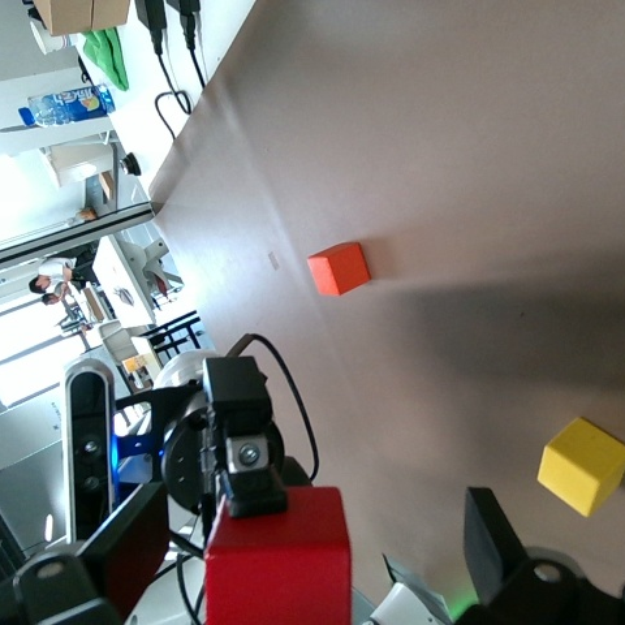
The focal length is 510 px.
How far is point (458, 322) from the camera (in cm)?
50.8
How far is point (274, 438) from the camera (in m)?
0.289
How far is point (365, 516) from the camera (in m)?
1.011
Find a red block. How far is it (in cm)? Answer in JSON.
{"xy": [277, 567], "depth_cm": 19.2}
